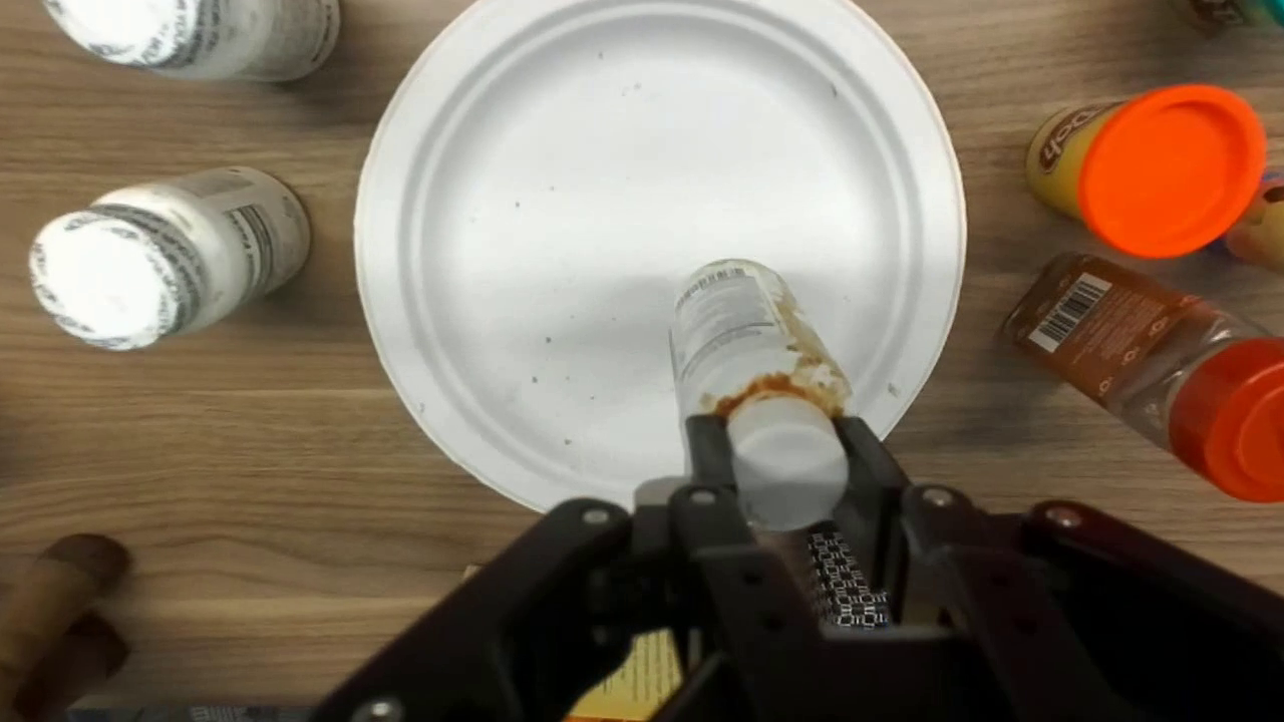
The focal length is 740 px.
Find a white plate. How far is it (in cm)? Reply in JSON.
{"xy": [622, 190], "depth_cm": 27.4}
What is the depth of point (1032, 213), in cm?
27.8
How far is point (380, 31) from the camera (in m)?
0.256
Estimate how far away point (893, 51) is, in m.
0.238
